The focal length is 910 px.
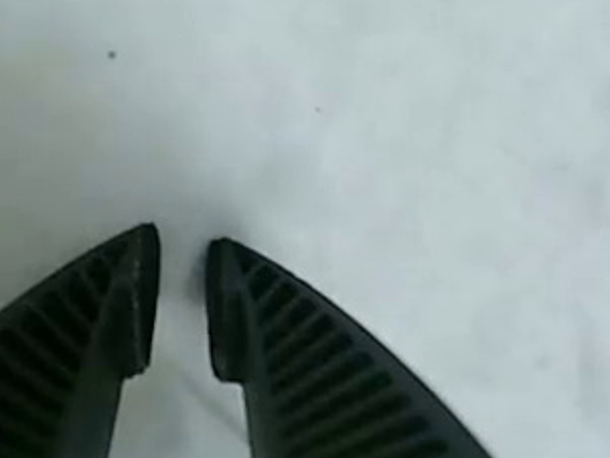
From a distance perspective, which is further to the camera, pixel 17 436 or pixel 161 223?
pixel 161 223

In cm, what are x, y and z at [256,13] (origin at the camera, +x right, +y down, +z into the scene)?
(-0.6, -2.7, 11.2)

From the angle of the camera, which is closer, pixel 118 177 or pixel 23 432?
pixel 23 432

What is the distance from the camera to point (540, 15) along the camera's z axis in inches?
4.48

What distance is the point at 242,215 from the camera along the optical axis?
12.4cm

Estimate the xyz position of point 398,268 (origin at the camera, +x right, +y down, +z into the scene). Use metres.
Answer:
(0.013, 0.005, 0.129)

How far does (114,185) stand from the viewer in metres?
0.121

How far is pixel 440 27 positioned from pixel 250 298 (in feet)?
0.135

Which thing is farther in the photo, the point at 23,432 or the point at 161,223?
the point at 161,223

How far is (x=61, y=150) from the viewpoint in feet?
0.390

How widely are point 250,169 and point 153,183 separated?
13 mm

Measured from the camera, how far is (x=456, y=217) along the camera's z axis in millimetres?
126

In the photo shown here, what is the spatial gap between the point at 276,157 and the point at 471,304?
0.035 metres

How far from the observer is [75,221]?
0.123 meters

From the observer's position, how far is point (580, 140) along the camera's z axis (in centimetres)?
12.1

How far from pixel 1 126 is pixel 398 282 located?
5.8 centimetres

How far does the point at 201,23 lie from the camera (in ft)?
0.368

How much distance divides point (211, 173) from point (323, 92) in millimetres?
18

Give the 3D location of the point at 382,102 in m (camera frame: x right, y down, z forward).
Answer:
(0.010, -0.016, 0.118)

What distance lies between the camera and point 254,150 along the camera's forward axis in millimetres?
120
